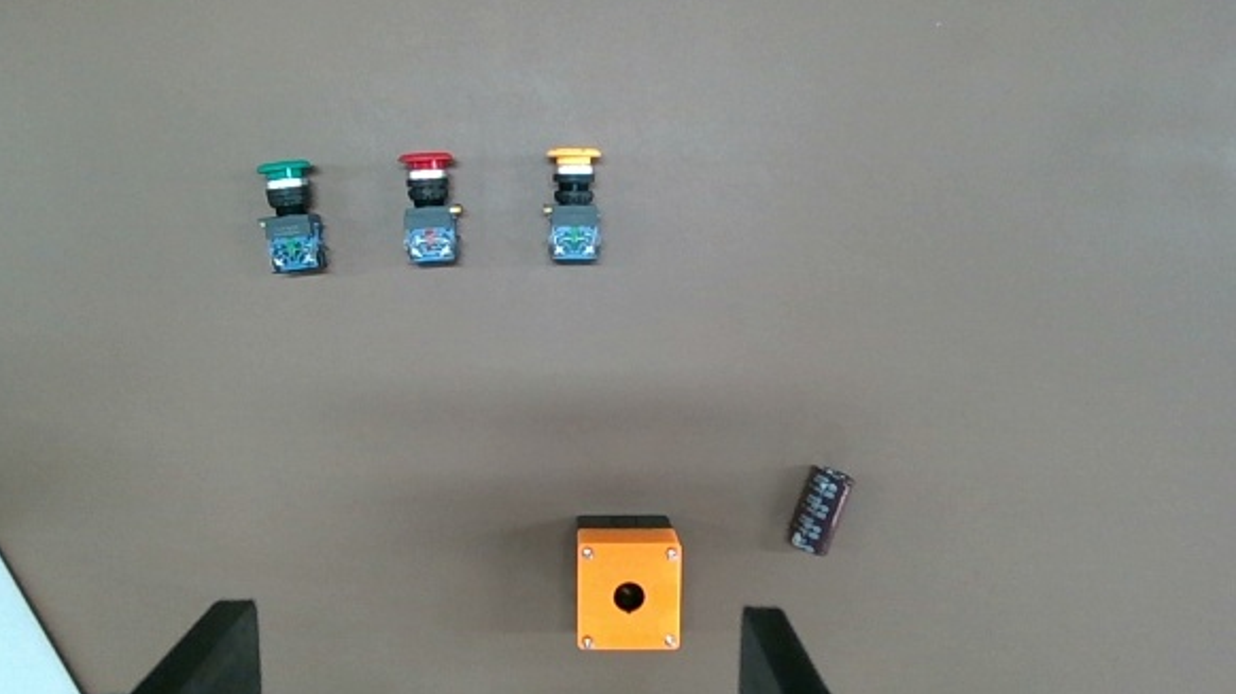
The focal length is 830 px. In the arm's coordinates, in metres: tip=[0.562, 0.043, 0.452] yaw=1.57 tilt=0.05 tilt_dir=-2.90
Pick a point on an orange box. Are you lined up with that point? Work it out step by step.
Orange box: pixel (629, 557)
Where the gripper would land: (549, 366)
Gap right in the picture ≈ 0.055 m
Gap up in the picture ≈ -0.128 m
Picture right, in the arm's axes = (cos(yaw), sin(yaw)) = (cos(1.57), sin(1.57)) = (0.001, 1.000)
Picture up, in the arm's axes = (-sin(yaw), cos(yaw)) = (-1.000, 0.001)
Move = gap right × picture right + gap up × picture up = 0.055 × (0.001, 1.000) + (-0.128) × (-1.000, 0.001) = (0.128, 0.055) m
Target = tip + move = (0.562, 0.043) + (0.128, 0.055) = (0.690, 0.098) m
Length of the move = √(0.128² + 0.055²) = 0.139 m
Lined up (within 0.02 m)? 0.139 ≥ 0.02, so no
